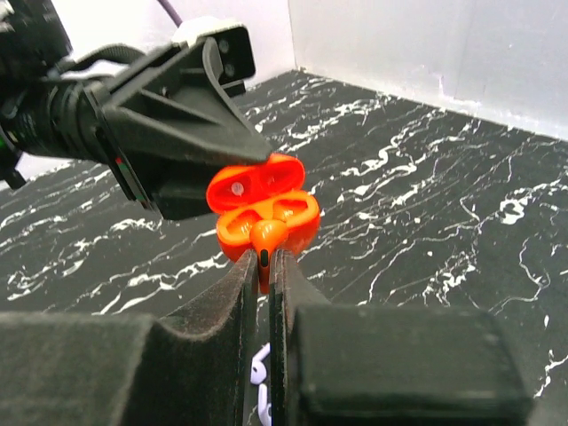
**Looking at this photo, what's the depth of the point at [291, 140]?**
54.3 centimeters

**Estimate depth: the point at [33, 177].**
56.5 centimeters

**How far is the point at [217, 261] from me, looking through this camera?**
36.4 centimeters

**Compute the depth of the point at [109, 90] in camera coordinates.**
17.8 centimeters

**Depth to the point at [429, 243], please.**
34.5 centimeters

